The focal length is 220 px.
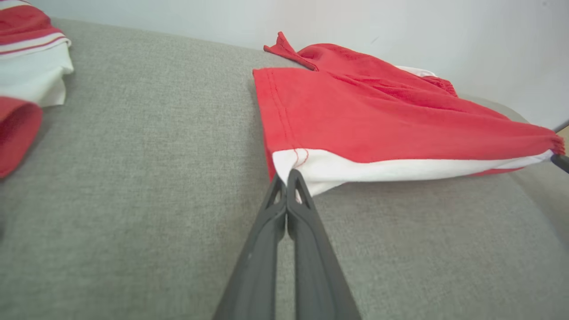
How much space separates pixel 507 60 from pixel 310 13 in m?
0.60

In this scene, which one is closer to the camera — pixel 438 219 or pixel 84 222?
pixel 84 222

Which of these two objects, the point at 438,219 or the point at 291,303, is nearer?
the point at 291,303

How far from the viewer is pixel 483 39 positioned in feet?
1.63

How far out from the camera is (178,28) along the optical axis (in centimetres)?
35.5

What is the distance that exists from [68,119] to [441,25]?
61.9cm

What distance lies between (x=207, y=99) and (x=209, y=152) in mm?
52

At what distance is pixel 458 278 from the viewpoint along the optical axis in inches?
5.39

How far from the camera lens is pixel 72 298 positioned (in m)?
0.08

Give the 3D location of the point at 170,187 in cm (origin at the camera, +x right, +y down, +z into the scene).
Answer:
(-6.1, 1.8, 11.7)

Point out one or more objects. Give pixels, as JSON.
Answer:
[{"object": "white band", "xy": [311, 171]}]

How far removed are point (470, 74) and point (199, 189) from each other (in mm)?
764

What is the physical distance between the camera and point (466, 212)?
176 millimetres

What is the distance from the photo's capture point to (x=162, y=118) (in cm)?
14.4

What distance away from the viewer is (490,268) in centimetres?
15.0

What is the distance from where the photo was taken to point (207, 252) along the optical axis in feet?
0.34

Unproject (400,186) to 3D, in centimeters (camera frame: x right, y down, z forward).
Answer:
(9.1, 2.6, 16.8)

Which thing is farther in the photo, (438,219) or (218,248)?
(438,219)
